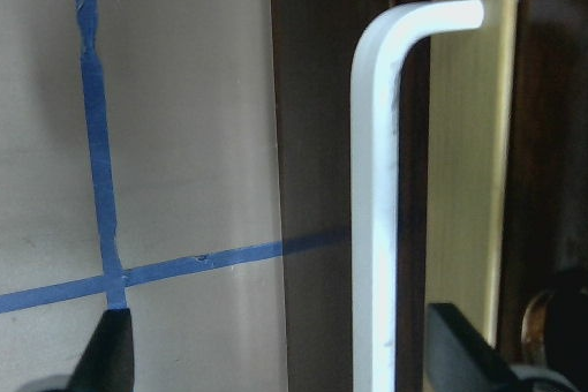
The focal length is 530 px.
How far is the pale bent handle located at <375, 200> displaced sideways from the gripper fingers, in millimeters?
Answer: 25 millimeters to the right.
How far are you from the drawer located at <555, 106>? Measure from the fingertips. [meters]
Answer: 0.096 meters.
